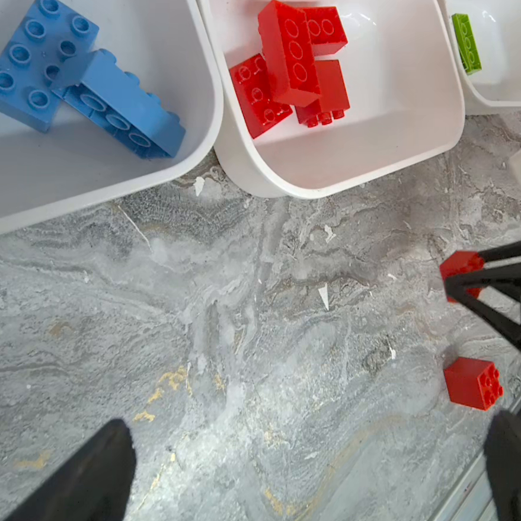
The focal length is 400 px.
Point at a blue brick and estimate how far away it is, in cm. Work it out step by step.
Pixel: (54, 36)
Edges: (10, 116), (67, 6)
Size in pixels = sqrt((67 - 10)^2 + (116 - 6)^2) = 124 px
Physical size ≈ 6.6 cm
Distance from the camera = focal length * physical size / size in pixels = 400 * 6.6 / 124 = 21.3 cm
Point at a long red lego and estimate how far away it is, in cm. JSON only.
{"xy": [287, 51], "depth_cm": 27.5}
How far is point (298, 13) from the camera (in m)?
0.29
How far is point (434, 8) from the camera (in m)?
0.36
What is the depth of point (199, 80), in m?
0.23
